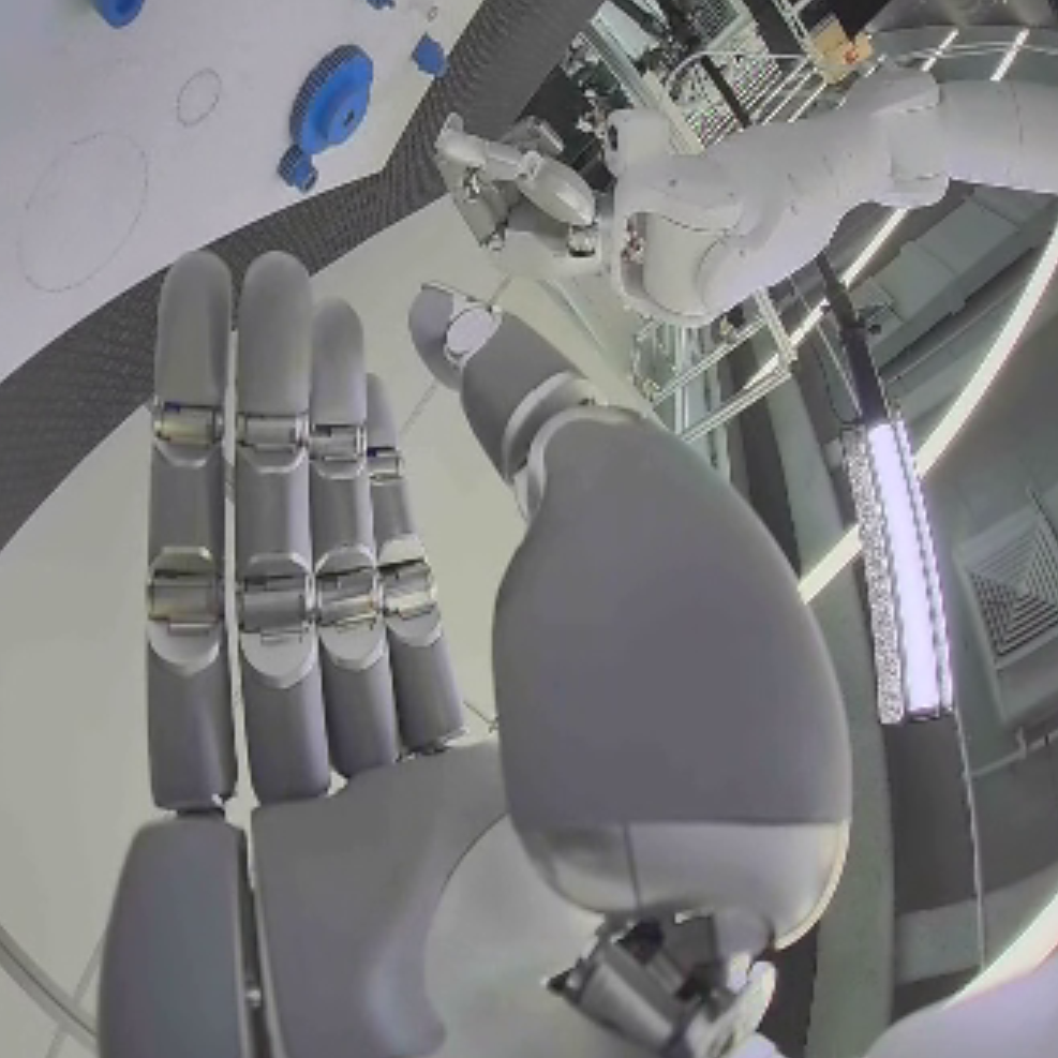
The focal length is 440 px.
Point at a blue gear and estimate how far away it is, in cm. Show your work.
Location: (329, 107)
Edges: (307, 153), (359, 49)
Apparent size = sqrt((359 - 307)^2 + (153 - 49)^2) = 116 px
True size ≈ 6.1 cm
Depth = focal length * true size / apparent size = 440 * 6.1 / 116 = 23.1 cm
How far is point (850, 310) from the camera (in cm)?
56.4
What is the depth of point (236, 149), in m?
0.190
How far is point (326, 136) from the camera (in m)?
0.227
